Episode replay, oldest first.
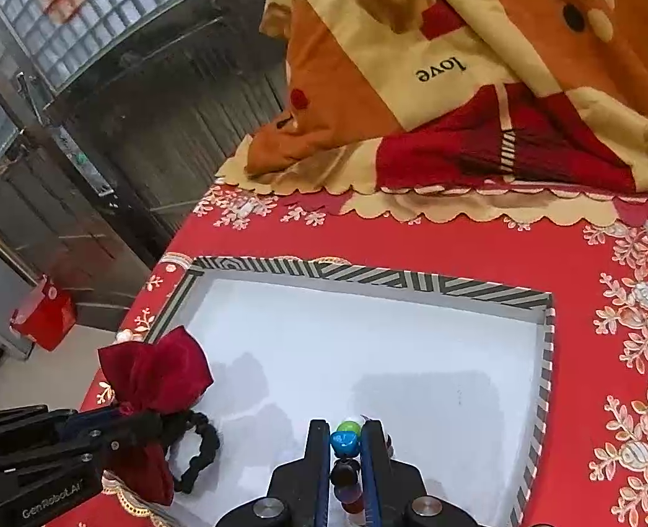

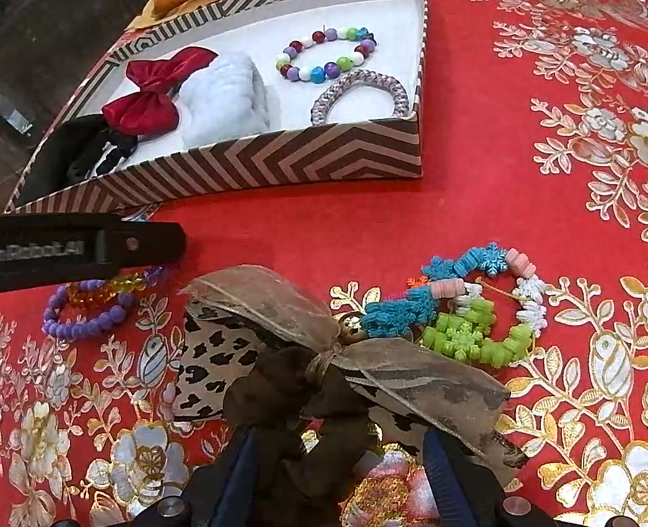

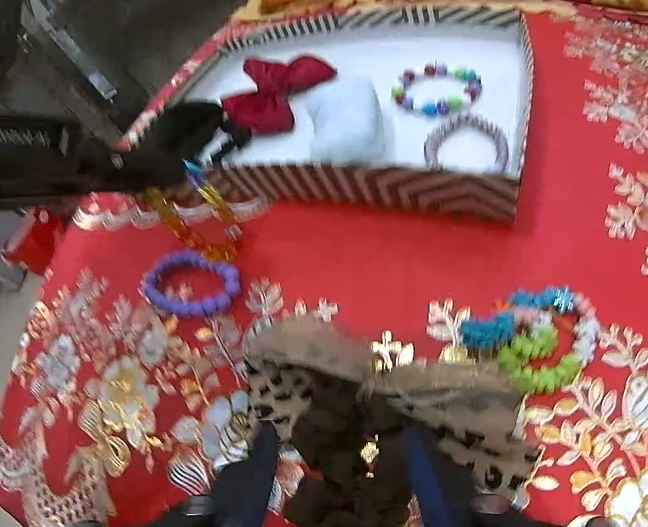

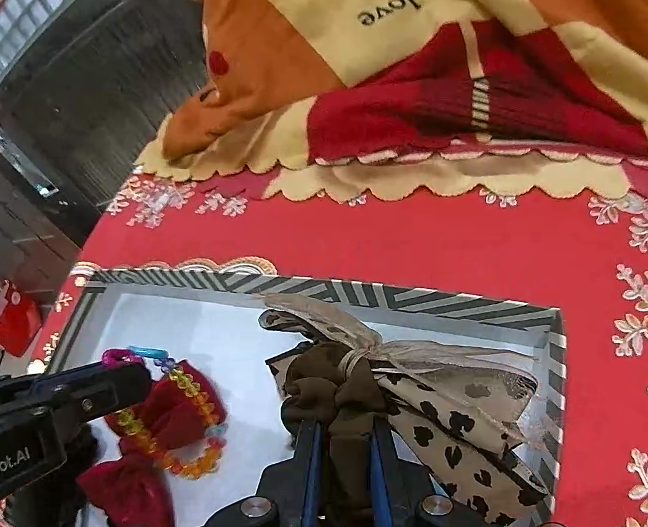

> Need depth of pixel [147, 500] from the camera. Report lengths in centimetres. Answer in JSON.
{"answer_cm": 16.5}
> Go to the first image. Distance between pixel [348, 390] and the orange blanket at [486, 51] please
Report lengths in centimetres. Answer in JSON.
{"answer_cm": 39.1}
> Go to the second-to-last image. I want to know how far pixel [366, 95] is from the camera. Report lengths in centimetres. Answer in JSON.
{"answer_cm": 22.7}
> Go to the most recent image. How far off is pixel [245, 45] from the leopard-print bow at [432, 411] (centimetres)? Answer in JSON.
{"answer_cm": 37.1}
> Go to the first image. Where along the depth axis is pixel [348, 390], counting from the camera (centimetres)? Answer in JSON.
{"answer_cm": 26.1}
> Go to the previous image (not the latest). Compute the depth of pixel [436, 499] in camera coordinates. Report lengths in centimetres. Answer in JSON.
{"answer_cm": 7.4}
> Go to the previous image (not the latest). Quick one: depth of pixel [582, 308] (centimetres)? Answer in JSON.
{"answer_cm": 14.6}
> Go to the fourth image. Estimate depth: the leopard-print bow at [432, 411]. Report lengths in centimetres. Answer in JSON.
{"answer_cm": 10.4}
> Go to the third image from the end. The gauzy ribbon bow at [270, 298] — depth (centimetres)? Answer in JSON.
{"answer_cm": 13.5}
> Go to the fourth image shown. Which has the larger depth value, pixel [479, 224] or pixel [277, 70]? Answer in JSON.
{"answer": "pixel [277, 70]"}
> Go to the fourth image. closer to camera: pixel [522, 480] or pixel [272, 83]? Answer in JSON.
{"answer": "pixel [522, 480]"}
